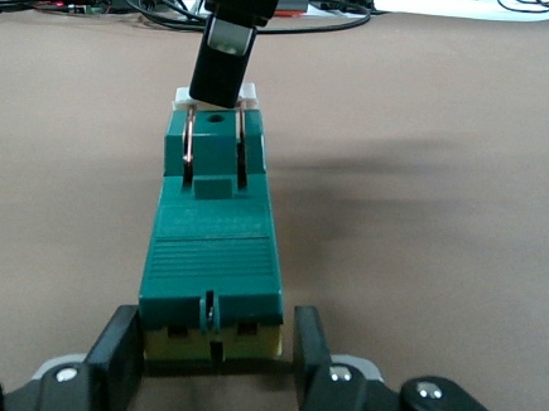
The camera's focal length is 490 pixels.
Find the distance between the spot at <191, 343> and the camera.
Roughly 15 centimetres.
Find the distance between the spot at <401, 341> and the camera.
Roughly 17 centimetres.
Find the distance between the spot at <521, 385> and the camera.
Roughly 16 centimetres.
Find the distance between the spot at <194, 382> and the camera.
Roughly 16 centimetres.
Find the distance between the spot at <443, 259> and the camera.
Roughly 21 centimetres.
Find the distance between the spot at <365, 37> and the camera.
Roughly 53 centimetres.
